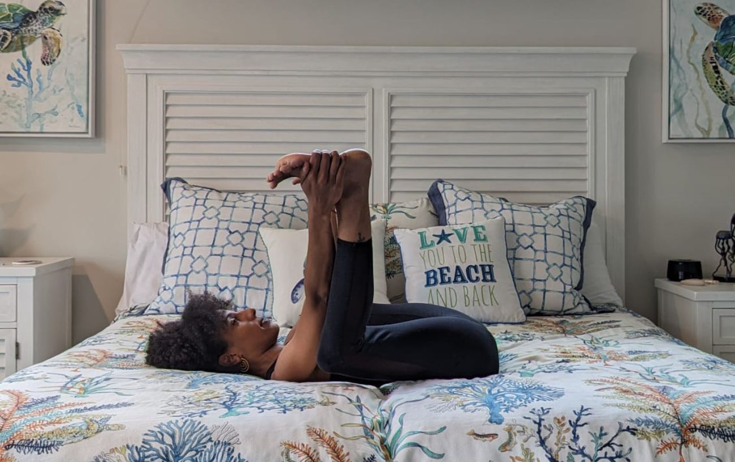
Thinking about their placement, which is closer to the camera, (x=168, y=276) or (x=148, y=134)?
(x=168, y=276)

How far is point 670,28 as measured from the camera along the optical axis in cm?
280

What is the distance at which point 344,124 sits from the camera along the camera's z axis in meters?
2.77

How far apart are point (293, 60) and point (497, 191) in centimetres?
103

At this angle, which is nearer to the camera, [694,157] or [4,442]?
[4,442]

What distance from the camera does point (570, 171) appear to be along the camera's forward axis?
9.15ft

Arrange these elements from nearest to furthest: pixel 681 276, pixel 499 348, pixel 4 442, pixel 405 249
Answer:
pixel 4 442, pixel 499 348, pixel 405 249, pixel 681 276

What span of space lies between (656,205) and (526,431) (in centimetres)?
201

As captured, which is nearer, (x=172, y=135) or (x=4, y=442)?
(x=4, y=442)

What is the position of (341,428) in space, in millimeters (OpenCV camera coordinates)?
(-47, 353, 1166)

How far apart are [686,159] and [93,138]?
2.56 meters

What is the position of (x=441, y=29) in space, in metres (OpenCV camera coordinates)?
(0.32, -0.86, 2.80)

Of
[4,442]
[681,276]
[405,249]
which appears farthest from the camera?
[681,276]

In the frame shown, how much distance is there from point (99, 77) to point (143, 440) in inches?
82.7

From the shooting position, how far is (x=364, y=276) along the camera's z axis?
1.37 m

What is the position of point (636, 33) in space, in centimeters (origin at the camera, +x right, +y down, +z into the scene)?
(117, -85, 283)

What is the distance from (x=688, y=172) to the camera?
9.32 feet

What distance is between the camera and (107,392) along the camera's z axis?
4.29 ft

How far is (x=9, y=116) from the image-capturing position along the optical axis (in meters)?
2.74

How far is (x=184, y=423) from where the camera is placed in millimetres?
1143

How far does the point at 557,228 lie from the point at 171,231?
4.68ft

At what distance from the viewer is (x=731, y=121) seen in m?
2.80

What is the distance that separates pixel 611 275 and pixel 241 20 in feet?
6.28
